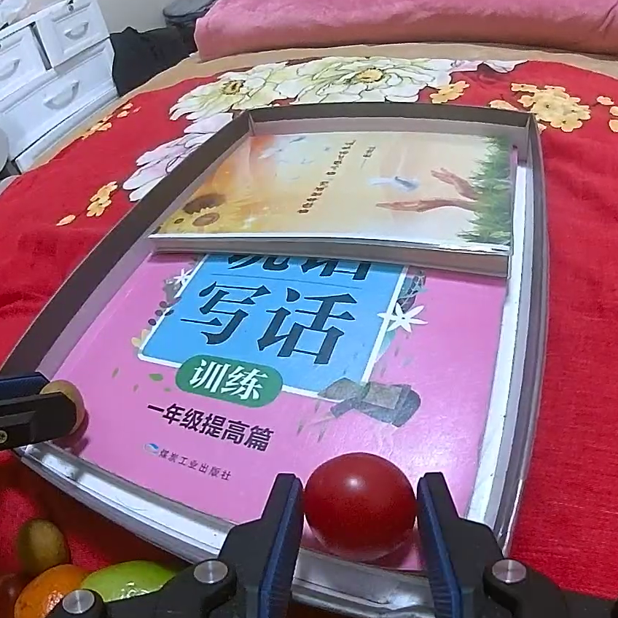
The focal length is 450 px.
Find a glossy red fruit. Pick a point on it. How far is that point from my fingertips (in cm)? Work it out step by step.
Where the fingertips would meet: at (368, 494), depth ≈ 12.9 cm
Glossy red fruit: at (360, 501), depth ≈ 10.2 cm
Ahead = object depth - fingertip depth = 10.2 - 12.9 = -2.7 cm
Right of the fingertips ≈ -0.2 cm
Down from the fingertips ≈ -0.6 cm
Total distance = √(ahead² + right² + down²) = √((-2.7)² + (-0.2)² + (-0.6)²) = 2.8 cm
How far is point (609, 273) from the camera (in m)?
0.186
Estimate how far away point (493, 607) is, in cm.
6.8
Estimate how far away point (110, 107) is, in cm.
57.2
